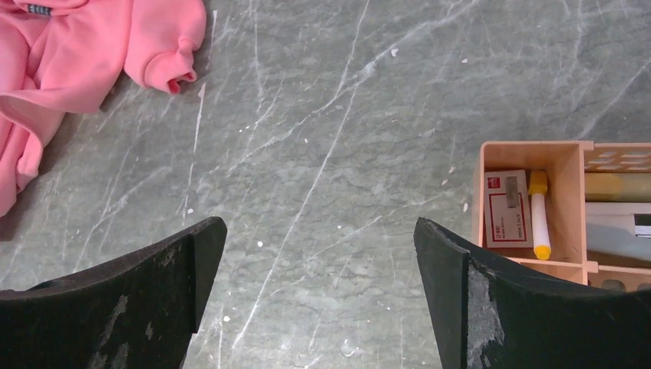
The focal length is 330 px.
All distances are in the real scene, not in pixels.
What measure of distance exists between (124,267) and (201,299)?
4.9 cm

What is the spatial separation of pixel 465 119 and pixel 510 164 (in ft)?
0.23

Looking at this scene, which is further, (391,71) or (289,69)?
(289,69)

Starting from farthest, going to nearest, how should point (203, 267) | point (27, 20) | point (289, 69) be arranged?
point (27, 20) → point (289, 69) → point (203, 267)

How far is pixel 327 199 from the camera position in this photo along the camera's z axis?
0.37 m

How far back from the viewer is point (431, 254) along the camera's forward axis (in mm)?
122

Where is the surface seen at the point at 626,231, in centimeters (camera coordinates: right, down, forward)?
(22.5, 3.7, 25.2)

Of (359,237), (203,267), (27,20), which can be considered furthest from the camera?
(27,20)

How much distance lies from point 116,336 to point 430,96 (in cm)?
34.1

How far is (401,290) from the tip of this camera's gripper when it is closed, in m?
0.21

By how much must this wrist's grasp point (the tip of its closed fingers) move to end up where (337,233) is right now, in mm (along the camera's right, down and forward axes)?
(12, 35, 210)

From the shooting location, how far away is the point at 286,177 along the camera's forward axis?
39.1 centimetres

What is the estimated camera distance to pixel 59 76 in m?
0.49

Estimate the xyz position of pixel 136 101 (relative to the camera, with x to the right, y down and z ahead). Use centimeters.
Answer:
(-29.3, -12.3, 49.5)

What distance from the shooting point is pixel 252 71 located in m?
0.43

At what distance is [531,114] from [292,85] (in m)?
0.26

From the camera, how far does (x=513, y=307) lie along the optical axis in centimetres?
7.0

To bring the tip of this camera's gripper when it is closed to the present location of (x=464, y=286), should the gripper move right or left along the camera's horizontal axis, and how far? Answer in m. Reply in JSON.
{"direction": "right", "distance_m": 0.044}

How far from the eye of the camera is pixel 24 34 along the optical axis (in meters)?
0.55

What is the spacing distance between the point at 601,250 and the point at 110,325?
319 millimetres

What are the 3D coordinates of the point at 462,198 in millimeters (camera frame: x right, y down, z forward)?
(128, 15, 325)

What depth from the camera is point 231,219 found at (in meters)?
0.41

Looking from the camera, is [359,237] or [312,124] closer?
[359,237]

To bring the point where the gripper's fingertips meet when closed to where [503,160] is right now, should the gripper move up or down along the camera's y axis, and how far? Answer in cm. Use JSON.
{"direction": "up", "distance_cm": 3.8}

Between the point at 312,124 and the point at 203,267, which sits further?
the point at 312,124

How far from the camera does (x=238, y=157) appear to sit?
0.42 metres

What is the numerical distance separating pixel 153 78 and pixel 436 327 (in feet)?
1.55
